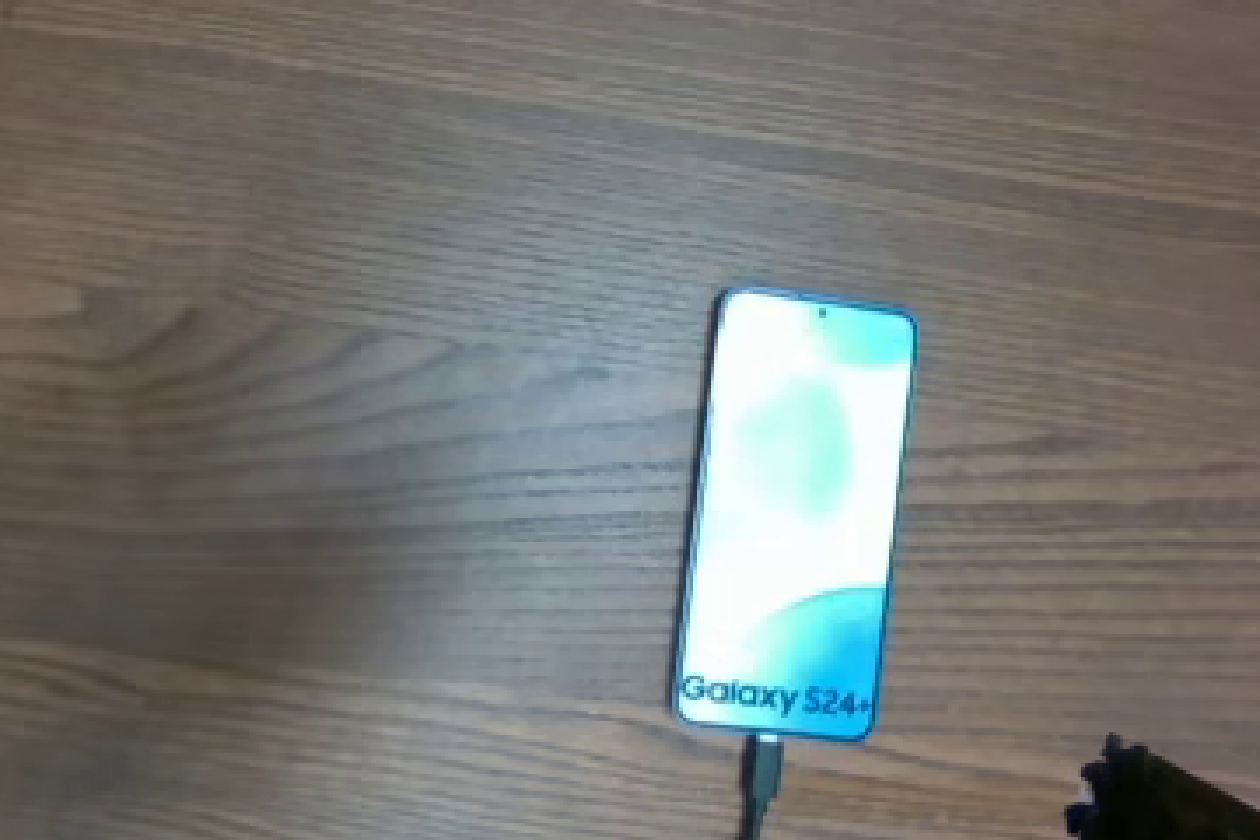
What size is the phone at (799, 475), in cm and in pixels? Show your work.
Actual size ≈ 15.8 cm
Opposite edges: (770, 733), (819, 299)
Apparent size = √((819 − 770)² + (733 − 299)²) = 437 px
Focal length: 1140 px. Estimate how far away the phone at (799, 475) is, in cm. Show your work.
Distance = focal length × actual size ÷ apparent size = 1140 × 15.8 ÷ 437 = 41.2 cm
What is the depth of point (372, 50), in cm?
40.7
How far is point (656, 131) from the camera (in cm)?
41.7
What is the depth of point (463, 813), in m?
0.404
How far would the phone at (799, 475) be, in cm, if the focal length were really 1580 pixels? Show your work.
Distance = focal length × actual size ÷ apparent size = 1580 × 15.8 ÷ 437 = 57.1 cm
